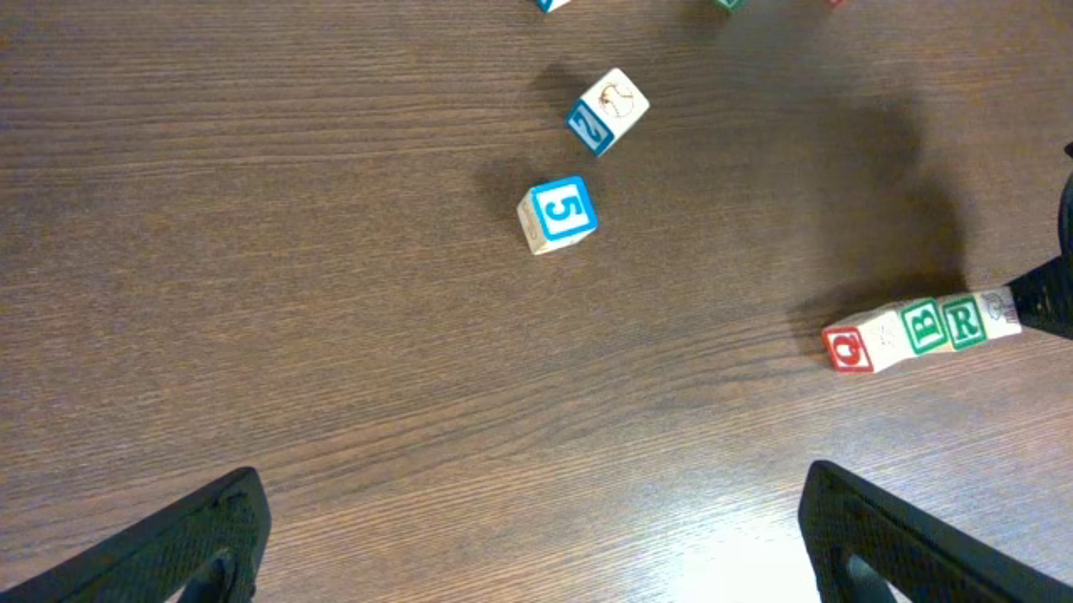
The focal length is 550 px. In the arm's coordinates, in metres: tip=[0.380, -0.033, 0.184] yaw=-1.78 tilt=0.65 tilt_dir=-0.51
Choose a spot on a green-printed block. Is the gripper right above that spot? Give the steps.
Green-printed block: pixel (963, 317)
Spot straight below the gripper: (449, 425)
Gap right in the picture: about 0.305 m
Gap up in the picture: about 0.065 m
Picture right, in the arm's axes = (cos(yaw), sin(yaw)) = (cos(-1.78), sin(-1.78)) = (-0.208, -0.978)
Picture up, in the arm's axes = (-sin(yaw), cos(yaw)) = (0.978, -0.208)
Move = gap right * picture right + gap up * picture up = 0.305 * (-0.208, -0.978) + 0.065 * (0.978, -0.208) = (0.000, -0.312) m
Target = tip + move = (0.380, -0.033) + (0.000, -0.312) = (0.380, -0.345) m
Length of the move = sqrt(0.000^2 + (-0.312)^2) = 0.312 m
Lined up (within 0.02 m)? 0.312 >= 0.02, so no
